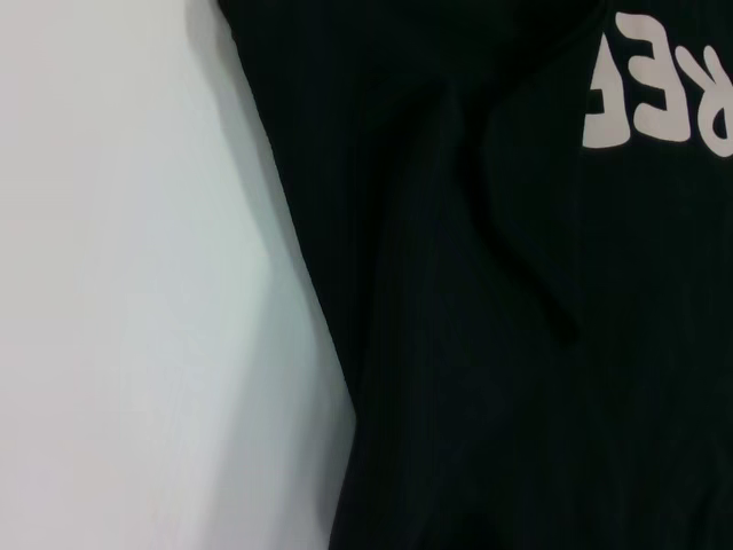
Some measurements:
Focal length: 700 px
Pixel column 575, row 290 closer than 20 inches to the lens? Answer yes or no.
yes
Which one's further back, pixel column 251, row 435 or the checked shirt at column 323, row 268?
I can't tell, because I don't see any checked shirt.
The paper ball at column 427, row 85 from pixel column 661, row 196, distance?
This image doesn't seem to have a paper ball in it.
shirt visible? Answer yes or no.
yes
